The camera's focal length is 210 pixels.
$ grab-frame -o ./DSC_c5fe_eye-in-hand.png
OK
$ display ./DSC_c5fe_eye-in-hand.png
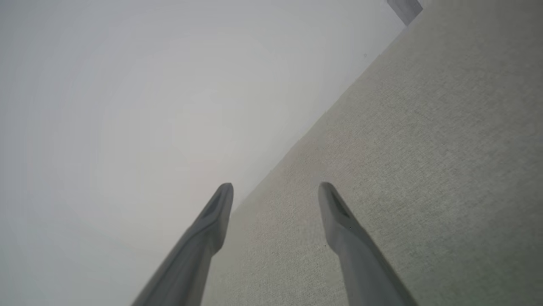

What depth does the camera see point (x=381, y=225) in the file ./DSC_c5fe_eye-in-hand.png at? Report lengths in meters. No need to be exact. 0.19 m.
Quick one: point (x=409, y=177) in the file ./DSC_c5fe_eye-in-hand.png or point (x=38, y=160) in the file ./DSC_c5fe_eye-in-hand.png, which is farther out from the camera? Point (x=38, y=160) in the file ./DSC_c5fe_eye-in-hand.png.
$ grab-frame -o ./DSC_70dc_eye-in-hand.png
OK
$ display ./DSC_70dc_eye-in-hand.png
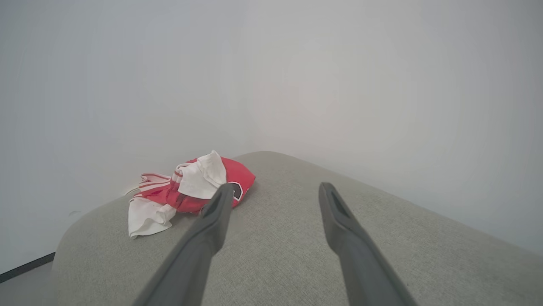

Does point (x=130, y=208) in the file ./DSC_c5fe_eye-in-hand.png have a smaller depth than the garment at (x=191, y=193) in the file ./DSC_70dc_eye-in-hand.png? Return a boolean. False
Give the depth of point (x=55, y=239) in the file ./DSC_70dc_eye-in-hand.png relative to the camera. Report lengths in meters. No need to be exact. 0.77 m.
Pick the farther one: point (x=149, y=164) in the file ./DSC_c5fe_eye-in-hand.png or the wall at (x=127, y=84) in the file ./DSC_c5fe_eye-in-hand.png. Point (x=149, y=164) in the file ./DSC_c5fe_eye-in-hand.png.
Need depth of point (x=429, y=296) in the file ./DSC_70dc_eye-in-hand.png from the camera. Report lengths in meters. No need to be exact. 0.21 m.
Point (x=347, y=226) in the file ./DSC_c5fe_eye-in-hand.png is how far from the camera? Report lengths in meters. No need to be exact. 0.08 m.
